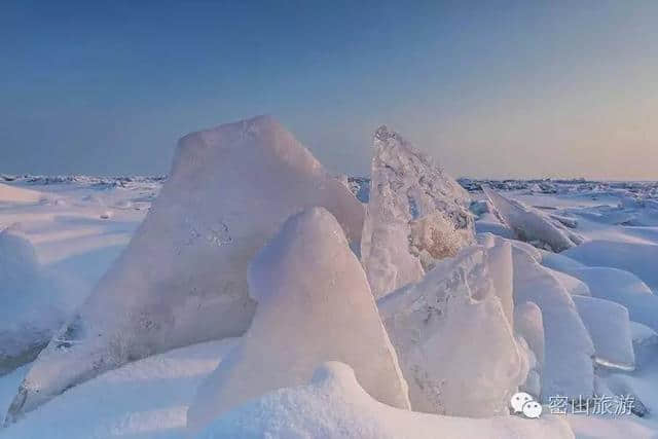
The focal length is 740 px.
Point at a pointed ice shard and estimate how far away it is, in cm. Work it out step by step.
Location: (304, 323)
Opposite edges: (195, 430), (354, 255)
Span in the image = sqrt((354 - 195)^2 + (430 - 255)^2) = 236 px
Physical span ≈ 60.0 cm
Distance from the camera = focal length * physical span / span in the image = 740 * 60.0 / 236 = 188.1 cm
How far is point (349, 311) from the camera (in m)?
1.889
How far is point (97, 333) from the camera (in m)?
2.334
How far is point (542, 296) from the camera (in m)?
2.792
